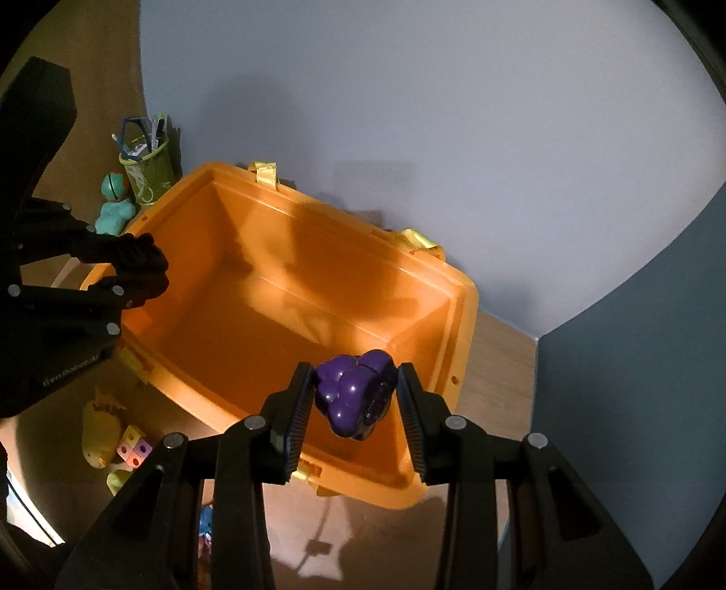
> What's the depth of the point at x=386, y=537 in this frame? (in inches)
About 9.1 in.
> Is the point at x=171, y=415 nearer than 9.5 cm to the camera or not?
Nope.
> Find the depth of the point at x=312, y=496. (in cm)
About 24.9 cm.
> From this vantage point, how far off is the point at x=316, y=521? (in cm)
About 22.9 cm.
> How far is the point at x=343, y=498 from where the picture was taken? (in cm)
About 25.0 cm.
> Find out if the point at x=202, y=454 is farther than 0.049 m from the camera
Yep.
